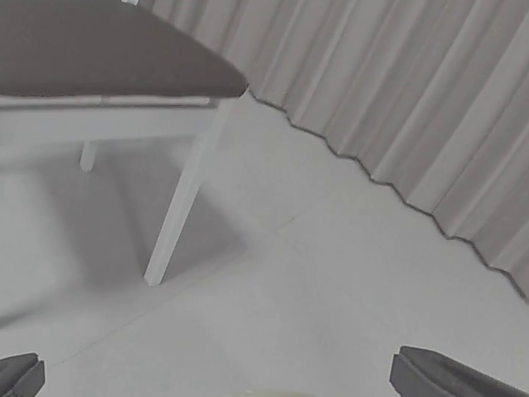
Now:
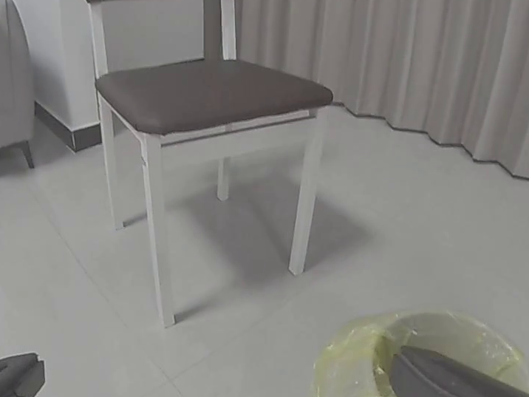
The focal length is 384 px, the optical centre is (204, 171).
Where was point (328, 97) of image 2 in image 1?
[234, 80]
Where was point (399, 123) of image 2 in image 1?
[299, 121]
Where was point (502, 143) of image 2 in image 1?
[403, 166]
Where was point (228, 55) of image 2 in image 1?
out of view
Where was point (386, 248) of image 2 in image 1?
[261, 265]
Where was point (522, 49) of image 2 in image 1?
[451, 83]
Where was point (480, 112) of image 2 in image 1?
[389, 131]
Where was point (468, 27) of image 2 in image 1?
[402, 43]
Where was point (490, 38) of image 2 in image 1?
[422, 61]
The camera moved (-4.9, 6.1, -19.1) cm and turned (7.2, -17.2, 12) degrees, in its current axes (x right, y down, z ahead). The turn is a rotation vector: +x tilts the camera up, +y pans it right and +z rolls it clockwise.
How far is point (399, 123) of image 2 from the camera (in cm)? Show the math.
In image 1: (299, 121)
Lens distortion: too large to triangulate
Depth ≈ 166.2 cm
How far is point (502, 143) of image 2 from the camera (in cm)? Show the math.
In image 1: (403, 166)
Lens distortion: too large to triangulate
Depth ≈ 134.9 cm
